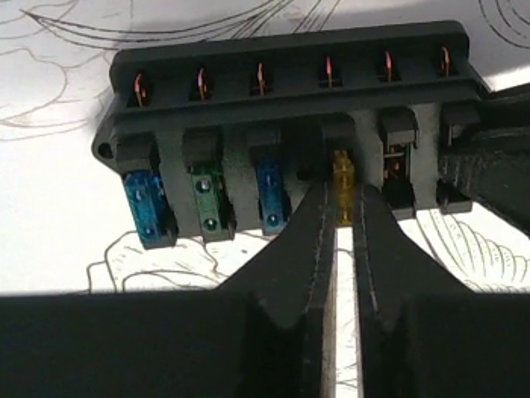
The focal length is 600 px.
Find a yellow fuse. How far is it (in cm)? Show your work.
Location: (344, 173)
Opposite edges: (344, 150), (344, 224)
Span in the image = 224 - 150 = 74 px
Physical span: about 1.8 cm
Distance = focal length * physical span / span in the image = 600 * 1.8 / 74 = 14.6 cm
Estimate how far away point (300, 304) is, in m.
0.076
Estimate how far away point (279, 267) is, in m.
0.089
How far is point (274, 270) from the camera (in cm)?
8.8
